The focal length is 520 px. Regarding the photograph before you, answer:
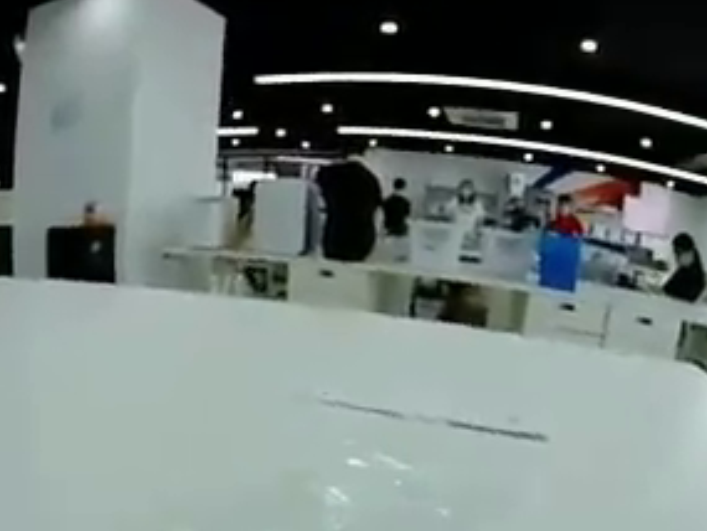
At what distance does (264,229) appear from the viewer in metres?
2.711

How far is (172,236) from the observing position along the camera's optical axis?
9.939 feet

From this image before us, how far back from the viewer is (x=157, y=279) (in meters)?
2.933

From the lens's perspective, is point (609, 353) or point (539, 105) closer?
point (609, 353)

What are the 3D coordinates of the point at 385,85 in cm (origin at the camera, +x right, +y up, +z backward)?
(42.6, 213.8, -593.7)

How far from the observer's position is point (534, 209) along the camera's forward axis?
20.407ft

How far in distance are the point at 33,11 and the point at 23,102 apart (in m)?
0.692

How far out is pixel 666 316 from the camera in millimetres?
2281

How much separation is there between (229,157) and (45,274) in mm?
3330

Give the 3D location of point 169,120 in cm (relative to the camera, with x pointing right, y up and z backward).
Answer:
(-110.7, 94.2, -304.4)

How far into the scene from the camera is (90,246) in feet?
8.403

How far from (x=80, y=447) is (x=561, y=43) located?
16.236 ft

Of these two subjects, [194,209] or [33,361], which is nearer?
[33,361]

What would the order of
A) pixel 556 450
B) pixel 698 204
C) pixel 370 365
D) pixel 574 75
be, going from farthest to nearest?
pixel 698 204
pixel 574 75
pixel 370 365
pixel 556 450

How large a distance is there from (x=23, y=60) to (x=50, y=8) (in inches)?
15.67

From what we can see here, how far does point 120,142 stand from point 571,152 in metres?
5.488

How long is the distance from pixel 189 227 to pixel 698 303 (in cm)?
337.2

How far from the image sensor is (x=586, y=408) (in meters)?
0.659

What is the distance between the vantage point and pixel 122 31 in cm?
267.7

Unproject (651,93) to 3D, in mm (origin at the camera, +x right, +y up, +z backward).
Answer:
(3251, 1975, -4800)

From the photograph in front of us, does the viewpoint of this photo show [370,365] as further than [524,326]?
No

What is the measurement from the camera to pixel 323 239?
9.177 feet

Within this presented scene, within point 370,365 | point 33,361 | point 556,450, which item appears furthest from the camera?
point 370,365
